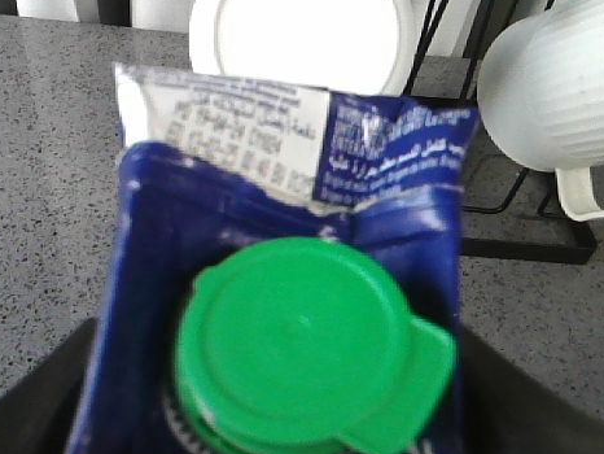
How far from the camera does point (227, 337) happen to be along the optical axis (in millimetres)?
82

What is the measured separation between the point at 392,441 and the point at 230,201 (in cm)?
4.1

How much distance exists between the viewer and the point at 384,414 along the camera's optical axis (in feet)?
0.256

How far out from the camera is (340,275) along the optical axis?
0.086 metres

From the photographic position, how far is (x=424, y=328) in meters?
0.083

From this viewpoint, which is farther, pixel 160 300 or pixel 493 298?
pixel 493 298

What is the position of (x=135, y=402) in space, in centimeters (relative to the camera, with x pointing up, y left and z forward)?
(-2.3, 2.2, 8.4)

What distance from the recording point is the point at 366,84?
0.752ft

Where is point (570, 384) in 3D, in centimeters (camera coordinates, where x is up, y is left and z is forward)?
(-7.5, -12.8, 31.5)

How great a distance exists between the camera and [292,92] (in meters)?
0.107

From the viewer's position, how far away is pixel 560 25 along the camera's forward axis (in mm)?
271

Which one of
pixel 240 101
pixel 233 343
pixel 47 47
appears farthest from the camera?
pixel 47 47

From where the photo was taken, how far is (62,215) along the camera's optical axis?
337 millimetres

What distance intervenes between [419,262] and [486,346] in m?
0.016

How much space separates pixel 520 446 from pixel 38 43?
44.5 cm

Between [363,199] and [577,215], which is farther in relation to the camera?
[577,215]

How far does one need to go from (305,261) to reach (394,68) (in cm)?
15.8

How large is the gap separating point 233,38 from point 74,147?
0.183 meters

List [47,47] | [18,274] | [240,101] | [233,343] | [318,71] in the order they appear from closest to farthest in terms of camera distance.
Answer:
[233,343] → [240,101] → [318,71] → [18,274] → [47,47]

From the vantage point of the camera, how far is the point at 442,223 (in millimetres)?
97

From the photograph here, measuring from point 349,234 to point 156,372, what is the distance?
0.037 meters

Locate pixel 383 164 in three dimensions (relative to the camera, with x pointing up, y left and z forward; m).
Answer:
(0.011, -0.014, 0.108)
